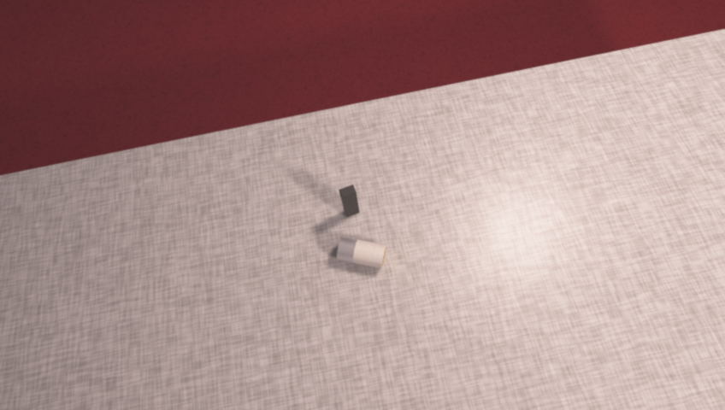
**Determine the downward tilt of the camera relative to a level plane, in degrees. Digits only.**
66

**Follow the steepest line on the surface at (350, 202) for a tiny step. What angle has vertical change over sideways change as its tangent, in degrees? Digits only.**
90

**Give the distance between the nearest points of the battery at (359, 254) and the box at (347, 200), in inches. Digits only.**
1.1

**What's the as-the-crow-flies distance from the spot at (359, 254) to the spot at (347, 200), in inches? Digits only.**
2.3

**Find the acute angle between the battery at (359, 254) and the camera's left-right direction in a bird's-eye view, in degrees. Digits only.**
12

